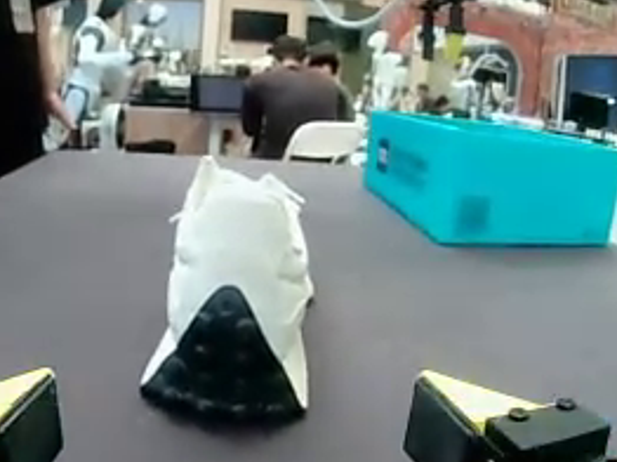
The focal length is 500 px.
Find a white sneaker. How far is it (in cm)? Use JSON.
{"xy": [231, 293], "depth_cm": 22.4}
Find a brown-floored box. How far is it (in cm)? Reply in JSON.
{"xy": [498, 189], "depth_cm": 55.0}
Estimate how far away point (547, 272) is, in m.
0.483
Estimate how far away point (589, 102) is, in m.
5.365
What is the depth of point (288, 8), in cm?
675.1
